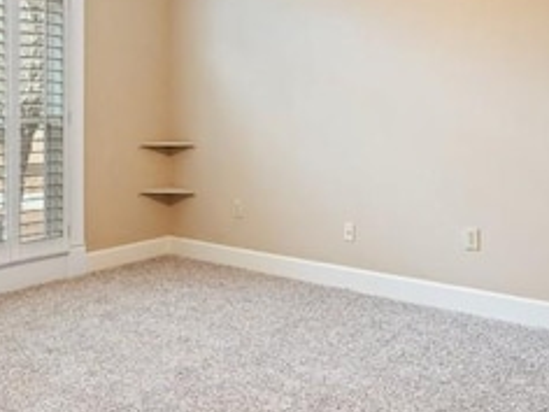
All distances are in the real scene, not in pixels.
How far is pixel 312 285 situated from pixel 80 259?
1667 millimetres

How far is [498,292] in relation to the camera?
3.80 meters

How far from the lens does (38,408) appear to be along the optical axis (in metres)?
2.88

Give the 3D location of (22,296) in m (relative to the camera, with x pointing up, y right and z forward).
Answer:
(-0.53, -1.54, 4.50)

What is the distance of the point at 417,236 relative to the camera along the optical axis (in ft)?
13.6

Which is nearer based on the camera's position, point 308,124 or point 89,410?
point 89,410

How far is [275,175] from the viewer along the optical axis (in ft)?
15.9

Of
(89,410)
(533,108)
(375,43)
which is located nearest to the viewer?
(89,410)

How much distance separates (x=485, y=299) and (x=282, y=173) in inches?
65.6

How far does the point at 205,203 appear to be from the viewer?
5.32 m

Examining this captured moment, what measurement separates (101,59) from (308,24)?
156 cm

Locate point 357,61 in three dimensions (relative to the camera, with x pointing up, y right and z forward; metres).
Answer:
(0.94, 0.54, 4.28)

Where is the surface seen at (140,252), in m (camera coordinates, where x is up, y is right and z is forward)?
(-0.33, -1.00, 5.40)

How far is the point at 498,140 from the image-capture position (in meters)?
3.69

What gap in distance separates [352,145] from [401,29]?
82 centimetres

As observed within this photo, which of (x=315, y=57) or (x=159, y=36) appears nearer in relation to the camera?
(x=315, y=57)

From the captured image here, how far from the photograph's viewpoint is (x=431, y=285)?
4.08 meters

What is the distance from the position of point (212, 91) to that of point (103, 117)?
811 millimetres

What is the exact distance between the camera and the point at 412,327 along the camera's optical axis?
3.71 meters

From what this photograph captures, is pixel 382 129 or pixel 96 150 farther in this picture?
pixel 96 150

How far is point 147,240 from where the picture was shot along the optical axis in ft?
17.9

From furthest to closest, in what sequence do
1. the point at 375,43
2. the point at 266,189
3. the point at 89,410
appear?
the point at 266,189 > the point at 375,43 > the point at 89,410

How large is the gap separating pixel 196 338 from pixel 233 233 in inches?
63.2
